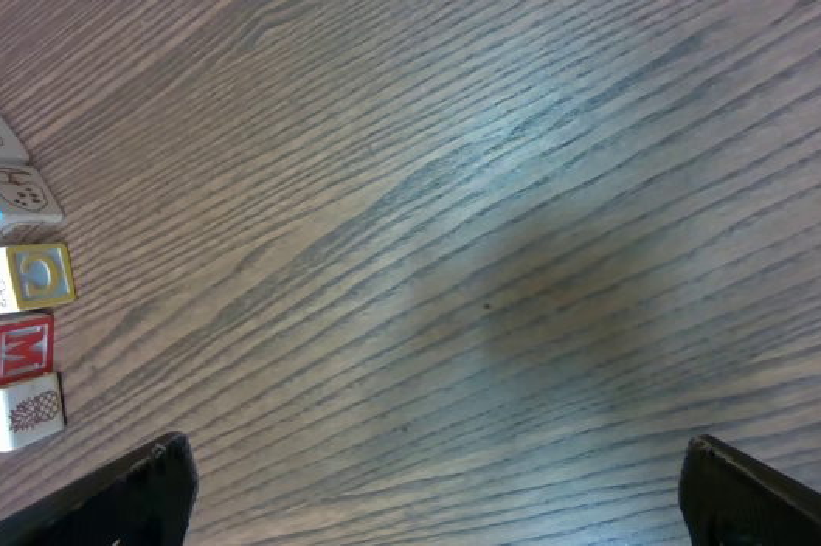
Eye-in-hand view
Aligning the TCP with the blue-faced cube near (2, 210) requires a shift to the left.
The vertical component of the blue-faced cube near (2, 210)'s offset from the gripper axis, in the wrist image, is 0.007m up.
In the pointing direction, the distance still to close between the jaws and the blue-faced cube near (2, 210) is 0.139m.
